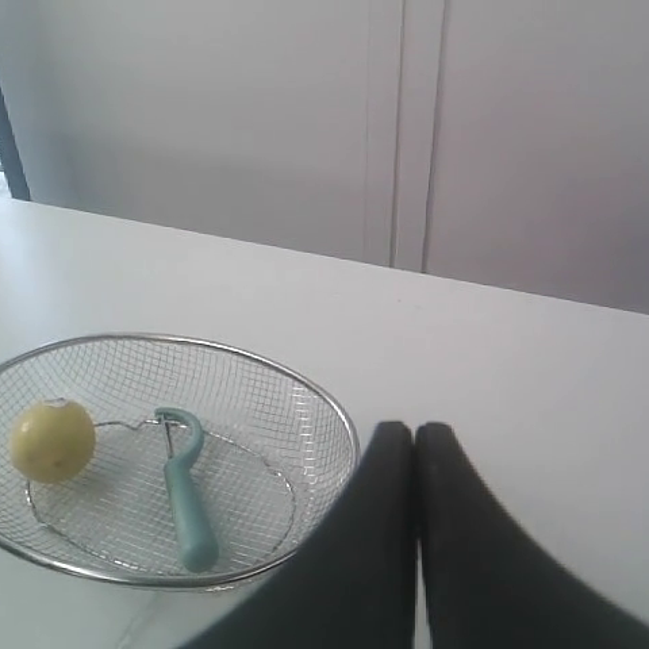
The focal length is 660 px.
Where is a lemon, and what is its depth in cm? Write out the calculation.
Position in the image: (50, 445)
Endpoints: (52, 400), (52, 482)
Span in pixels = 482 - 400 = 82 px
Physical span ≈ 5.7 cm
Depth = focal length * physical span / span in pixels = 660 * 5.7 / 82 = 45.9 cm
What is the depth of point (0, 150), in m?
1.09
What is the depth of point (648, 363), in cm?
71.3
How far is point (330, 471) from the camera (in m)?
0.48
